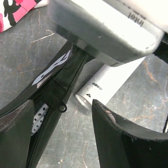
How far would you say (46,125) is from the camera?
158 millimetres

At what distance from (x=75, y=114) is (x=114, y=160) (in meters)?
0.29

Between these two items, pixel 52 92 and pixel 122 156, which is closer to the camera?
pixel 122 156

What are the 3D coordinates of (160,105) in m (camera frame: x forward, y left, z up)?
(0.432, -0.203, -0.057)

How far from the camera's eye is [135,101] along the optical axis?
1.372ft

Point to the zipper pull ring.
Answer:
(63, 108)

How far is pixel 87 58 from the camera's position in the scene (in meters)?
0.17

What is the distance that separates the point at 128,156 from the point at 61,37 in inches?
15.24

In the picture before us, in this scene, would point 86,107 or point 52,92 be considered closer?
point 52,92

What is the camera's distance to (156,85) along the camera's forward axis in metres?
0.44

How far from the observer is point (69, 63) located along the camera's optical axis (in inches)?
6.47

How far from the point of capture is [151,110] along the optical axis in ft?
1.39

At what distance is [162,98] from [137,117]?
9.1 centimetres

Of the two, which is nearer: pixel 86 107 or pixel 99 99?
pixel 99 99

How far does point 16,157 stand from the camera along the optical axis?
8.7 cm

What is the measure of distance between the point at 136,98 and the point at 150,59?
0.12 meters

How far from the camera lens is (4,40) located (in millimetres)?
373

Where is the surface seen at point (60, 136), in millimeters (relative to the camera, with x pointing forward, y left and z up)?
(355, 57, -125)
